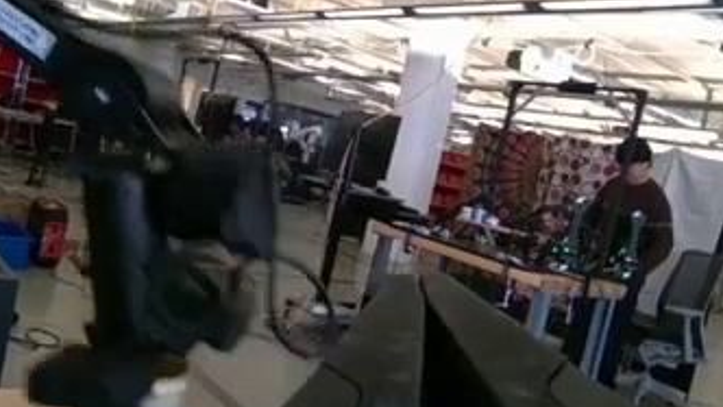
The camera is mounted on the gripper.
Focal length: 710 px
How far away does the spot at pixel column 645, row 360 sit from the point where this was shot (m)? -> The spot at pixel column 645, row 360 is at a depth of 4.44m.
Give me the depth of the spot at pixel column 342, row 270. Report lengths in m. -> The spot at pixel column 342, row 270 sits 4.96m from the camera.
Checking: how far is the spot at pixel column 458, row 11 from the spot at pixel column 303, row 83 (m)? -> Between the spot at pixel column 458, row 11 and the spot at pixel column 303, row 83, the distance is 1.32m.
Give the depth of the spot at pixel column 458, row 11 relative to the camera. Report lengths in m. -> In this image, the depth of the spot at pixel column 458, row 11 is roughly 5.19m.
Is the spot at pixel column 310, row 68 or is the spot at pixel column 366, row 175 the farther one from the camera? -> Of the spot at pixel column 310, row 68 and the spot at pixel column 366, row 175, the one farther from the camera is the spot at pixel column 310, row 68.
Give an estimate of the distance between the spot at pixel column 310, row 68 and the spot at pixel column 366, row 175. Report lengths in m. -> In the real scene, the spot at pixel column 310, row 68 and the spot at pixel column 366, row 175 are separated by 1.57m, point to point.
